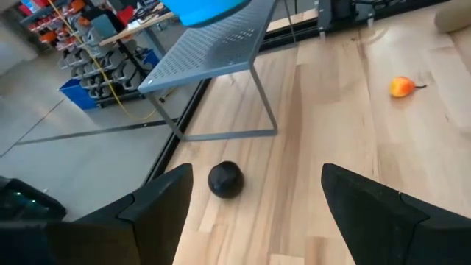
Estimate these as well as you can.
**I'd like the distance from the camera to the black ball. [inches] Number only.**
14.0

**More than 3 inches wide: is that true of the black ball?**
No.

